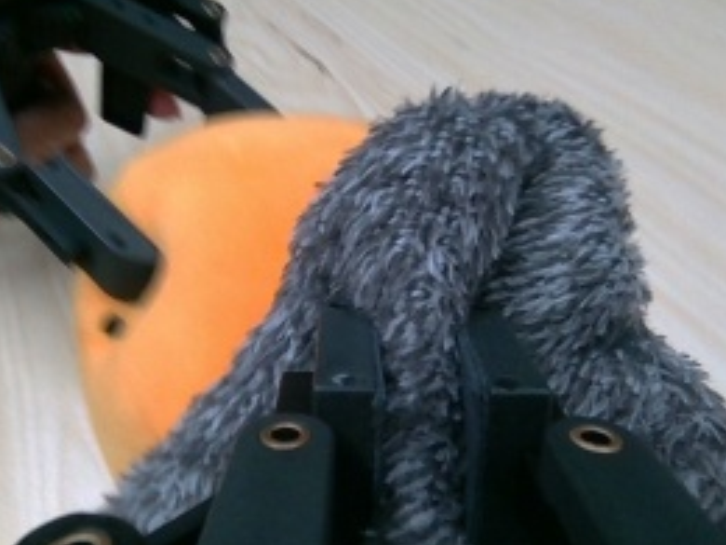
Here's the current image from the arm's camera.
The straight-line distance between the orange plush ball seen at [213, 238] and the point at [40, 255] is 0.202 m.
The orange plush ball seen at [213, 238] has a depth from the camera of 0.127 m.
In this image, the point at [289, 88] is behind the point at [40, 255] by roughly 0.082 m.
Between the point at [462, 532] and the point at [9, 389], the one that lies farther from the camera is the point at [9, 389].
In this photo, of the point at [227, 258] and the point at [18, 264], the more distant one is the point at [18, 264].
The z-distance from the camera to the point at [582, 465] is 0.062 m.
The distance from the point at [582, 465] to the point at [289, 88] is 0.339 m.
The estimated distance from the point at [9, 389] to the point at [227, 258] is 0.165 m.
